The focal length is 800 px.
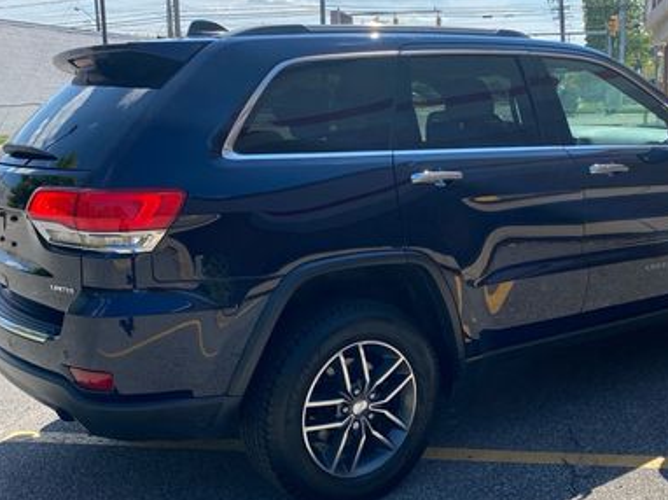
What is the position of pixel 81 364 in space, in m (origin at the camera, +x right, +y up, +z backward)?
(-0.87, -0.40, -2.91)

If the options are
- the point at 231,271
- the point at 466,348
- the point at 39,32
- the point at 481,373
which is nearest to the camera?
the point at 231,271

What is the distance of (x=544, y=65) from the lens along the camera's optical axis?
3.83 m

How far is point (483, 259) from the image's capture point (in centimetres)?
343

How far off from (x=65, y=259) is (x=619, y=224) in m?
2.53

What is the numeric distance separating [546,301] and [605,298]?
424mm

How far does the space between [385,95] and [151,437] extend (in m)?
1.63

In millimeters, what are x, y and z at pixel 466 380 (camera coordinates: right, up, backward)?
(761, -750, -4588)

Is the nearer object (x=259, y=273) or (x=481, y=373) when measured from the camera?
(x=259, y=273)

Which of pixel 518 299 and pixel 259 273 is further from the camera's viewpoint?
pixel 518 299

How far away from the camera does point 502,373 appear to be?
15.3ft

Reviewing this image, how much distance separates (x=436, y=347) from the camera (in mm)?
3536

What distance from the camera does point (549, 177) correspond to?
11.9 feet

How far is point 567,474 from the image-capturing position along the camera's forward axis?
3.41 meters

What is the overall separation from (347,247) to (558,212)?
1.14 meters

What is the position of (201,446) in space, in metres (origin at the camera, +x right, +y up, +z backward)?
(-0.63, -0.95, -3.99)

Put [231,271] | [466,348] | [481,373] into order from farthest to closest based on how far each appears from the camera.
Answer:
[481,373] → [466,348] → [231,271]

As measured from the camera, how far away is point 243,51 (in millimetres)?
3107

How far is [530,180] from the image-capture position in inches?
140

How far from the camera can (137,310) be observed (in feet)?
9.24

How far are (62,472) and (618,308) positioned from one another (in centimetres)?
276

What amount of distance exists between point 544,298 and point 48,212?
2.15 meters

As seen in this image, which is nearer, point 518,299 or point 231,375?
point 231,375
